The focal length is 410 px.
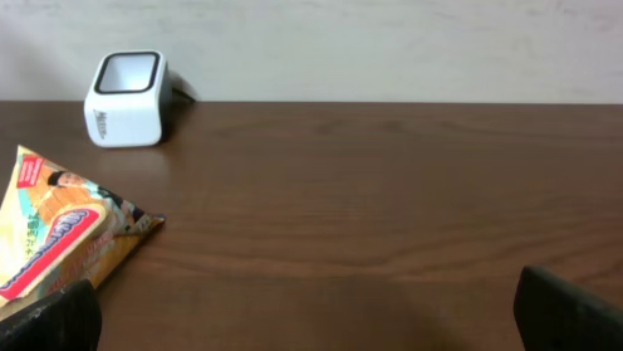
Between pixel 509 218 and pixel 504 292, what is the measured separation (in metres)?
0.097

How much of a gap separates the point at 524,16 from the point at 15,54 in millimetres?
720

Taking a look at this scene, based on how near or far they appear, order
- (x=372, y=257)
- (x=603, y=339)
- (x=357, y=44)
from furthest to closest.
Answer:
(x=357, y=44)
(x=372, y=257)
(x=603, y=339)

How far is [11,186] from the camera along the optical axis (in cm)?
31.1

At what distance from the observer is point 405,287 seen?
0.315 m

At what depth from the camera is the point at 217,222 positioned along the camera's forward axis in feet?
1.240

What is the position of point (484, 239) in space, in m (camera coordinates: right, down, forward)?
(0.150, 0.056, 0.360)

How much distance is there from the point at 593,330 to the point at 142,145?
0.496 m

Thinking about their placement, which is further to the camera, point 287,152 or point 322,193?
point 287,152

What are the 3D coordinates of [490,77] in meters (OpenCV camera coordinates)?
(0.258, -0.142, 0.590)

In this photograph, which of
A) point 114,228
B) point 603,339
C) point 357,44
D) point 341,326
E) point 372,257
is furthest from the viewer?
point 357,44

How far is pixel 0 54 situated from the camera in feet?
1.888

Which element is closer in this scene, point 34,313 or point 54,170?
point 34,313

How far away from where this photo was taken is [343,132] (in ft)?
1.734

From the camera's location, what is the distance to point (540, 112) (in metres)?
0.581

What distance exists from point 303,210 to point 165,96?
25.6 centimetres

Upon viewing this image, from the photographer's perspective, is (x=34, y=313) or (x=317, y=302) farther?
(x=317, y=302)

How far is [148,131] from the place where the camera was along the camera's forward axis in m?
0.481

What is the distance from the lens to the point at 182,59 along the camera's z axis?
0.576m

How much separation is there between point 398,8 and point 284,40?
0.521 ft

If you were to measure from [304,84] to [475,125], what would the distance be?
0.243 metres

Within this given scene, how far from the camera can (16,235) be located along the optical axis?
0.298m

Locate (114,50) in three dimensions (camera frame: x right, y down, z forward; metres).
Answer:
(-0.282, -0.179, 0.569)
